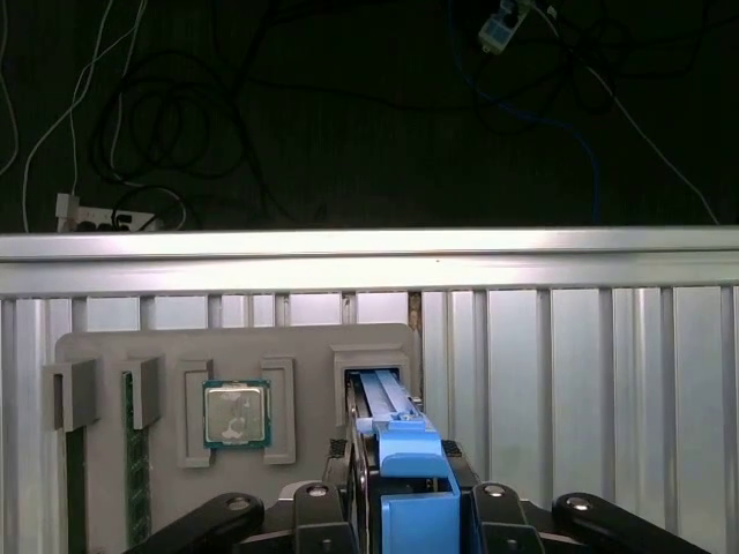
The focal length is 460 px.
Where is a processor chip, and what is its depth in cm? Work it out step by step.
Location: (237, 404)
Edge pixels: (235, 381), (237, 447)
Apparent size = √((237 − 235)² + (447 − 381)²) = 66 px
Actual size ≈ 3.6 cm
Distance = focal length × actual size / apparent size = 460 × 3.6 / 66 = 25.1 cm
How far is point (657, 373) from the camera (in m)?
0.282
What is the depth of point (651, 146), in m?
1.136
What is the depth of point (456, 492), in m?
0.113
